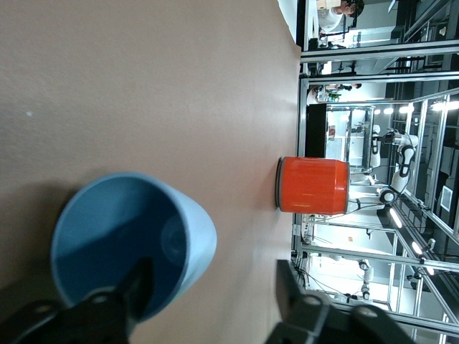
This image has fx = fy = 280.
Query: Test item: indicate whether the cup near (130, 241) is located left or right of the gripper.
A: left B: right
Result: A: left
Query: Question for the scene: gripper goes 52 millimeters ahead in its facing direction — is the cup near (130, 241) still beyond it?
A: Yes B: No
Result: B: No
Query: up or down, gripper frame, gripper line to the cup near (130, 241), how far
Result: Up by 13 millimeters.
